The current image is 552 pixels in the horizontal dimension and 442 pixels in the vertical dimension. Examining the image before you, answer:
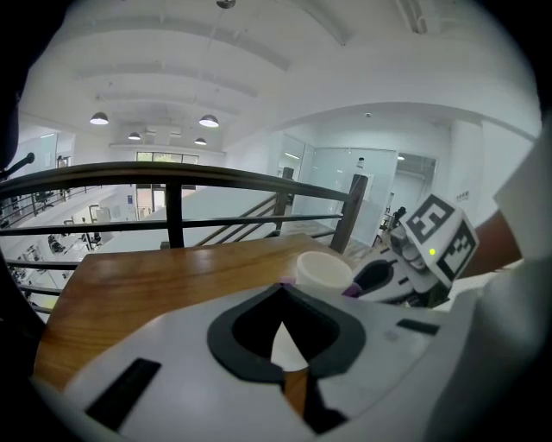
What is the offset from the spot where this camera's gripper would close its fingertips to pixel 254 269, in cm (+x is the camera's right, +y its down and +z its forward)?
(-8.1, 10.7, 28.7)

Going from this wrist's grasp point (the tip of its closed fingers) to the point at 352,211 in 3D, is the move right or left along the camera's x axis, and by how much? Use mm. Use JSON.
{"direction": "right", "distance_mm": 898}

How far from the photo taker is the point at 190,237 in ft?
5.437

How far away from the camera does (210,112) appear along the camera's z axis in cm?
354.9

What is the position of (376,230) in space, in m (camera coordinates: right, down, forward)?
(2.431, 0.264, 2.762)

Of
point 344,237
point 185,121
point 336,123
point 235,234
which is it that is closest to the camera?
point 344,237

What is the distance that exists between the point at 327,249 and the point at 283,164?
3538 mm

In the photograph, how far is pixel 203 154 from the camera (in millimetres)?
5109

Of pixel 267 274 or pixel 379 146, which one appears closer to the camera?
pixel 267 274

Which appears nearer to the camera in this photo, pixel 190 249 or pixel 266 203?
pixel 190 249

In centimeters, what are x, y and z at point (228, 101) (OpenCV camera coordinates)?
(-149.1, -362.1, 304.9)

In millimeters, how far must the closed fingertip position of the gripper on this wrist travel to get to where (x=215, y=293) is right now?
267

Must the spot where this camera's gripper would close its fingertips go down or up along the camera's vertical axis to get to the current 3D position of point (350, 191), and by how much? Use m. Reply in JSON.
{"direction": "up", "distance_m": 0.394}

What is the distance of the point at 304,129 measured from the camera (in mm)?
3357

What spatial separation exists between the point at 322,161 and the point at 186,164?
13.659ft

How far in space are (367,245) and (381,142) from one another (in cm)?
260.3

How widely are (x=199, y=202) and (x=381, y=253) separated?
194.6cm

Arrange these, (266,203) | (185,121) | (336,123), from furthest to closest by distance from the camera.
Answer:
(185,121) > (336,123) > (266,203)

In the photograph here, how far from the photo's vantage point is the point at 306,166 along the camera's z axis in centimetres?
402.4

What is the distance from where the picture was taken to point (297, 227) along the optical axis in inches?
126.39

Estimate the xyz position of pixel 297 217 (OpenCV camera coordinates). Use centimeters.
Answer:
(13.3, -1.0, 88.4)

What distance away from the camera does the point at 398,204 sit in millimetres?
4147

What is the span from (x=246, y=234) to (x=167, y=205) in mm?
1814

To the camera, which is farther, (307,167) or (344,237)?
(307,167)

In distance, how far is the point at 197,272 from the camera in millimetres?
327

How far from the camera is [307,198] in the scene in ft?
13.734

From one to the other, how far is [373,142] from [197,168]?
3.809 meters
